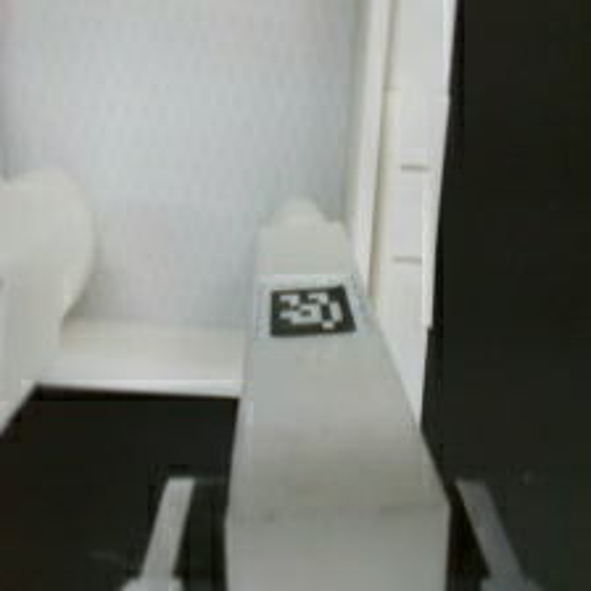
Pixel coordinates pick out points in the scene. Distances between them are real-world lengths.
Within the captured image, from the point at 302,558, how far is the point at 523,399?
7.04 inches

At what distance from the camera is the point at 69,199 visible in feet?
0.553

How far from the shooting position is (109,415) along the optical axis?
0.626ft

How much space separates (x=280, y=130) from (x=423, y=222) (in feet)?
0.203

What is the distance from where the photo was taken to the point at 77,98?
16.7cm

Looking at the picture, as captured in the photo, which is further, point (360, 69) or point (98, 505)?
point (98, 505)

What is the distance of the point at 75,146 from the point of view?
0.170 metres

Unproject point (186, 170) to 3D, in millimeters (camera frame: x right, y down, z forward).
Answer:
(-48, -28, 174)

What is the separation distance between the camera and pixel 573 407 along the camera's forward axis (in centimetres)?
20.7

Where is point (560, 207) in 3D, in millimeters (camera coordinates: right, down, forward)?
(119, -21, 190)

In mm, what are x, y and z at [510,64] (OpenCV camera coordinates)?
(90, -54, 178)

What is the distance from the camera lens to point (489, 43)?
17.6cm

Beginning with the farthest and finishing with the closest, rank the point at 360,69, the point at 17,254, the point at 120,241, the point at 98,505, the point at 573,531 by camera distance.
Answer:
the point at 573,531
the point at 98,505
the point at 120,241
the point at 360,69
the point at 17,254

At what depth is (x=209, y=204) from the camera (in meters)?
0.177

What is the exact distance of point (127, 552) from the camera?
0.664 ft

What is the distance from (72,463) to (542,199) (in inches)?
8.85

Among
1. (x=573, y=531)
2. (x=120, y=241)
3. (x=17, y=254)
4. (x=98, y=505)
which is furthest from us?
(x=573, y=531)

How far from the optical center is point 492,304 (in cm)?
19.5

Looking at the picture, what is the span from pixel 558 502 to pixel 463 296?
8.6 centimetres

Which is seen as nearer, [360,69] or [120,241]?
[360,69]

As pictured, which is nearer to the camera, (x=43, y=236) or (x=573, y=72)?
(x=43, y=236)

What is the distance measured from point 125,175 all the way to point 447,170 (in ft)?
0.451

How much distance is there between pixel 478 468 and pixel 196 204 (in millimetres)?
154
